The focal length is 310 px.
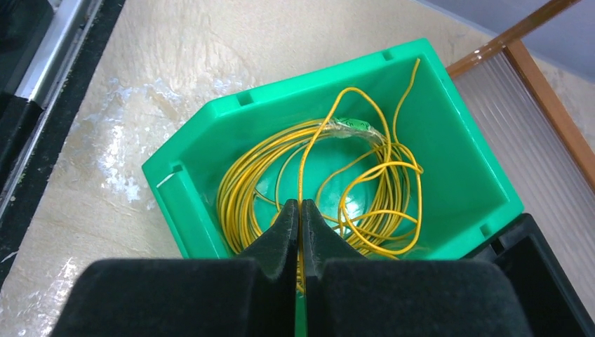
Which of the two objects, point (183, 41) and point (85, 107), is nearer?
point (85, 107)

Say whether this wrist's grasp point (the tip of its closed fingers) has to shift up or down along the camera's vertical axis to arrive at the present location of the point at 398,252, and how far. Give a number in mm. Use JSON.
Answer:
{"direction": "down", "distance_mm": 28}

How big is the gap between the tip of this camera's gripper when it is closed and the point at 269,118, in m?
0.05

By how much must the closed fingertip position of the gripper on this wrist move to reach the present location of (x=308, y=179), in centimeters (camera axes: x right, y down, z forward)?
(0.5, -1.1, 7.2)

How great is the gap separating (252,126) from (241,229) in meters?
0.06

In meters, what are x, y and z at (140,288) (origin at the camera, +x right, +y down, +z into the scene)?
(-0.017, 0.012, 0.032)

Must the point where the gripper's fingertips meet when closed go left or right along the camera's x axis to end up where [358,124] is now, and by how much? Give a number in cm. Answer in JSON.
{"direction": "right", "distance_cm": 3.9}

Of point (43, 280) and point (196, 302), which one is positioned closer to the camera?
point (196, 302)

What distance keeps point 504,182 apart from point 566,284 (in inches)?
2.58

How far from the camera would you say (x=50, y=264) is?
0.17 metres

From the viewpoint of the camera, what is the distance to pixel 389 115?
0.22 metres

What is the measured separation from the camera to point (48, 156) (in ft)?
0.61

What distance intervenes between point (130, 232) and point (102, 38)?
0.14 m

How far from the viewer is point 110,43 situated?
0.21m

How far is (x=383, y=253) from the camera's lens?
17.2cm

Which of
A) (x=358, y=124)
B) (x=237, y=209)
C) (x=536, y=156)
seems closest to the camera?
(x=237, y=209)

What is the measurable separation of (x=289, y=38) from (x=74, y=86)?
6.21 inches

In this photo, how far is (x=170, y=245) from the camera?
19.0 cm

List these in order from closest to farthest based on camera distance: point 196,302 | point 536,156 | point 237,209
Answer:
1. point 196,302
2. point 237,209
3. point 536,156

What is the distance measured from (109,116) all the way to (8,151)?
5.5 centimetres

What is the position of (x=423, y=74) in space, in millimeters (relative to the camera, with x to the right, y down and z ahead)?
(74, -61, 187)

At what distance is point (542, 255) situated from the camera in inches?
6.65

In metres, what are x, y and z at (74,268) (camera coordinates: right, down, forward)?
(-0.131, 0.054, 0.173)

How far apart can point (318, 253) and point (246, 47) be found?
202 millimetres

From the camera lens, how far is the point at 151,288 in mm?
32

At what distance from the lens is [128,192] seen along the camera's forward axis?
0.19 m

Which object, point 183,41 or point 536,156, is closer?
point 183,41
